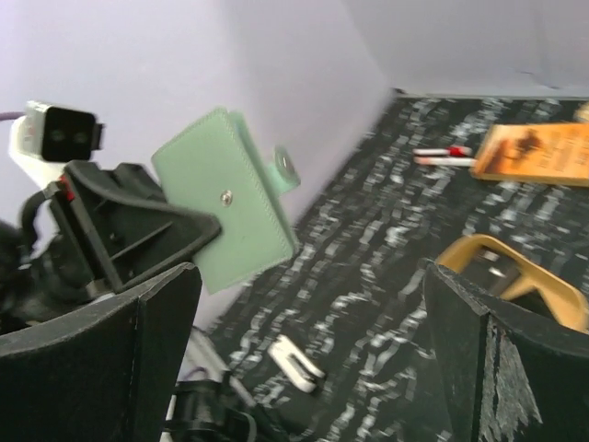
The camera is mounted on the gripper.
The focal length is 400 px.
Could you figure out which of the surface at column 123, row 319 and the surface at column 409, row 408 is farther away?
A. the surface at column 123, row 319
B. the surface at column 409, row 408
B
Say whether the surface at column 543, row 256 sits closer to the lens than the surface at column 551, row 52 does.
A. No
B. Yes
B
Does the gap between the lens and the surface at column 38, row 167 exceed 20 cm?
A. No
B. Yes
B
